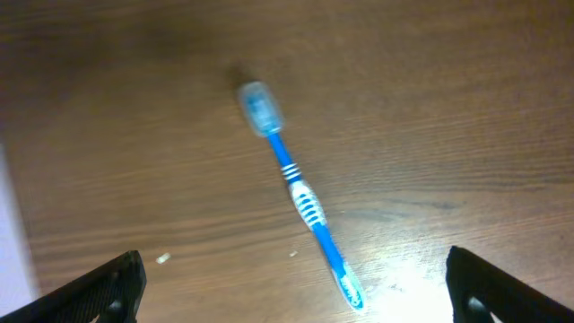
<question>how much do we shift the wrist sideways to center the fingers on the toothbrush
(in centimeters)</question>
<answer>Left: 2 cm</answer>
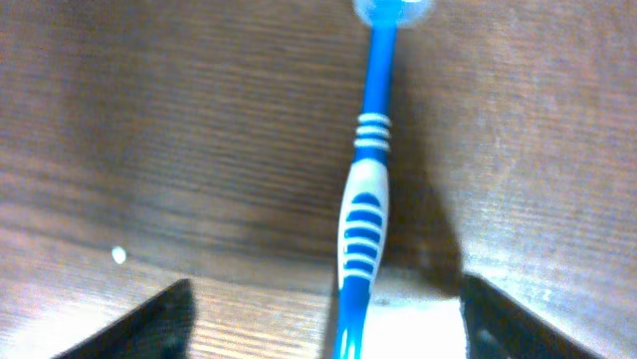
<question>how much do we shift the wrist sideways to center the fingers on the toothbrush
(in centimeters)</question>
<answer>Right: 2 cm</answer>
